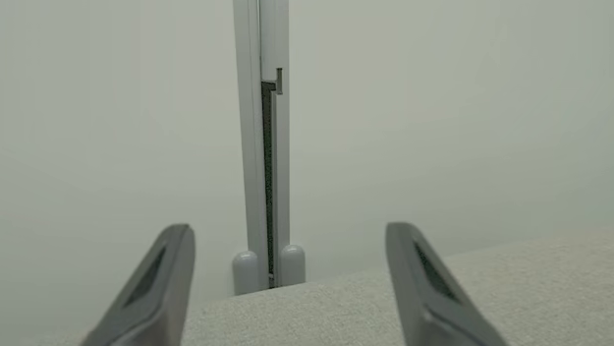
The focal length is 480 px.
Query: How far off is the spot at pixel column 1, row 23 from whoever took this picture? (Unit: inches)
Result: About 21.1 in
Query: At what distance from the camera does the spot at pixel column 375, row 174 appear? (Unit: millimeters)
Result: About 747 mm
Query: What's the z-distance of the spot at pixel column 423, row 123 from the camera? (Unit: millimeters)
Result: About 744 mm
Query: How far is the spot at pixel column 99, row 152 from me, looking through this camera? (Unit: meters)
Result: About 0.610 m
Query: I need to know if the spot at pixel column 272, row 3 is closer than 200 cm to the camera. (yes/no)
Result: Yes
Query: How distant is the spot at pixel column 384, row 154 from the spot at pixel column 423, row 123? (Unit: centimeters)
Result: About 7.7 cm
